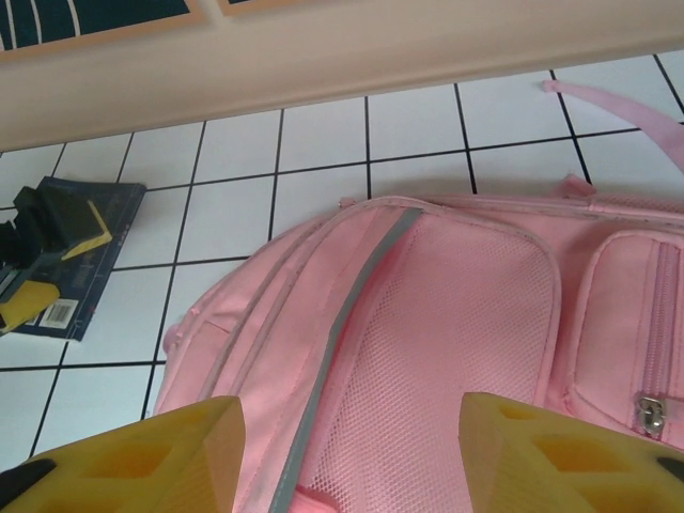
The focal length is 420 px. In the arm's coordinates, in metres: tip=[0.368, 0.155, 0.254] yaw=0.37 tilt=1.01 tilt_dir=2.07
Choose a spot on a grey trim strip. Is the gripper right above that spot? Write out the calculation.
Grey trim strip: pixel (283, 496)
Where the gripper would land: (403, 467)
Error right in the picture ≈ -0.055 m
Error up in the picture ≈ -0.012 m
Picture right, in the arm's axes = (cos(yaw), sin(yaw)) = (cos(0.37), sin(0.37)) = (0.932, 0.362)
Picture up, in the arm's axes = (-sin(yaw), cos(yaw)) = (-0.362, 0.932)
Move = error right × picture right + error up × picture up = -0.055 × (0.932, 0.362) + (-0.012) × (-0.362, 0.932) = (-0.047, -0.031) m
Target = tip + move = (0.368, 0.155) + (-0.047, -0.031) = (0.321, 0.124) m
Length of the move = √((-0.047)² + (-0.031)²) = 0.056 m
Lined up (within 0.02 m)? 0.056 ≥ 0.02, so no
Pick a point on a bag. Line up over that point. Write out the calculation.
Bag: pixel (350, 336)
Where the gripper would land: (403, 467)
Error right in the picture ≈ -0.023 m
Error up in the picture ≈ 0.065 m
Picture right, in the arm's axes = (cos(yaw), sin(yaw)) = (cos(0.37), sin(0.37)) = (0.932, 0.362)
Picture up, in the arm's axes = (-sin(yaw), cos(yaw)) = (-0.362, 0.932)
Move = error right × picture right + error up × picture up = -0.023 × (0.932, 0.362) + 0.065 × (-0.362, 0.932) = (-0.045, 0.052) m
Target = tip + move = (0.368, 0.155) + (-0.045, 0.052) = (0.323, 0.207) m
Length of the move = √((-0.045)² + 0.052²) = 0.069 m
Lined up before moving (within 0.02 m)? 0.069 ≥ 0.02, so no
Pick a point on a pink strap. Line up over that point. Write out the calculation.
Pink strap: pixel (666, 133)
Where the gripper would land: (403, 467)
Error right in the picture ≈ 0.255 m
Error up in the picture ≈ 0.279 m
Picture right, in the arm's axes = (cos(yaw), sin(yaw)) = (cos(0.37), sin(0.37)) = (0.932, 0.362)
Picture up, in the arm's axes = (-sin(yaw), cos(yaw)) = (-0.362, 0.932)
Move = error right × picture right + error up × picture up = 0.255 × (0.932, 0.362) + 0.279 × (-0.362, 0.932) = (0.137, 0.352) m
Target = tip + move = (0.368, 0.155) + (0.137, 0.352) = (0.505, 0.507) m
Length of the move = √(0.137² + 0.352²) = 0.378 m
Lined up before moving (within 0.02 m)? 0.378 ≥ 0.02, so no
